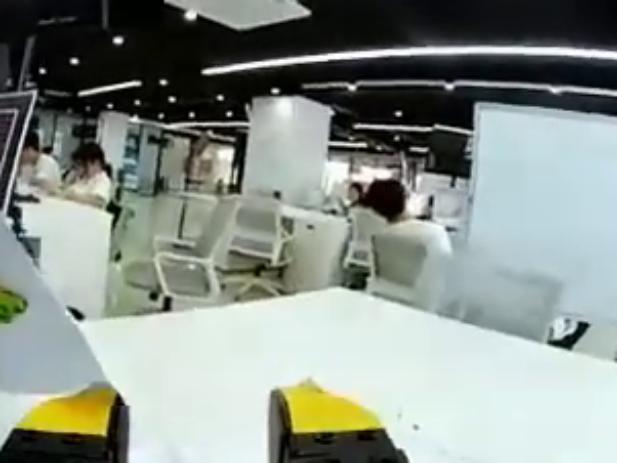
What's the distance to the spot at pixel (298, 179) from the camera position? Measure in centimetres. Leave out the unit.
538
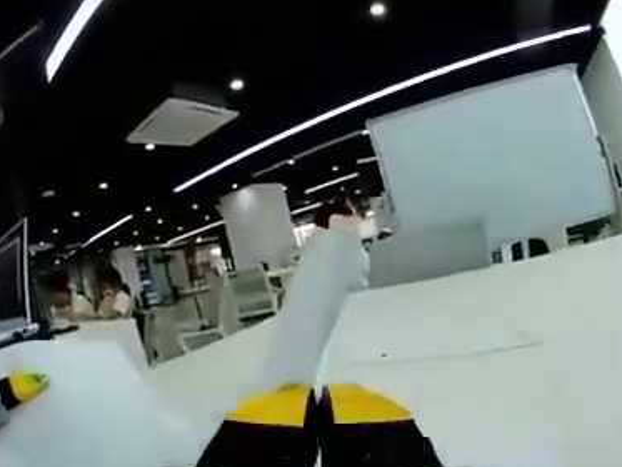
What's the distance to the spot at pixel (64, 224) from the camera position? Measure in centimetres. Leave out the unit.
525
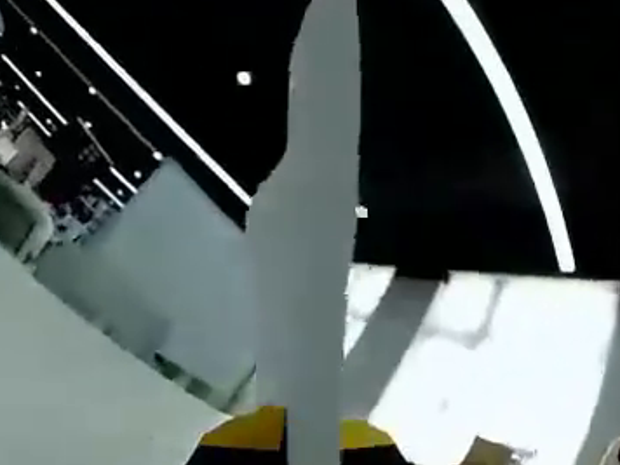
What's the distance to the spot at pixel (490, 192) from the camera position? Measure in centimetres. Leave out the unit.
263
